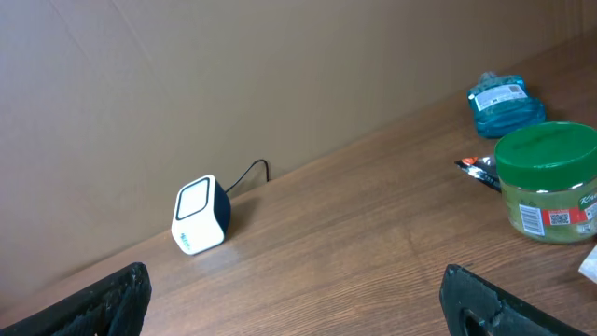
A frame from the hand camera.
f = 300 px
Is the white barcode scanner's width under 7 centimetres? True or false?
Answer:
False
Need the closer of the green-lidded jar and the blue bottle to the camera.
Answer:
The green-lidded jar
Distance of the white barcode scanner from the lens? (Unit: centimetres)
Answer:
Roughly 52.8 centimetres
